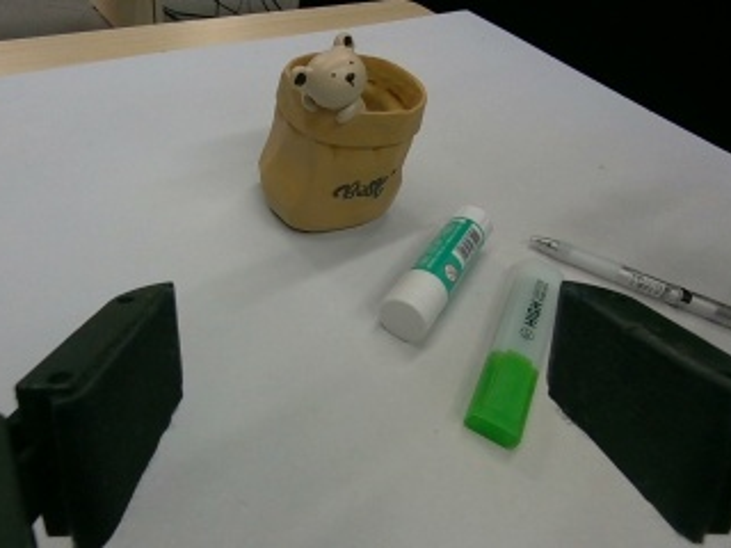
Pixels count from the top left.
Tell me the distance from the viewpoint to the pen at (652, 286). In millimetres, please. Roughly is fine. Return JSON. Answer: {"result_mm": 311}
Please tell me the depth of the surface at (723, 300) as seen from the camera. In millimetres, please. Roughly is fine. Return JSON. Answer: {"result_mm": 336}
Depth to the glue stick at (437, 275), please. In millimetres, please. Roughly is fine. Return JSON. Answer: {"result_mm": 252}
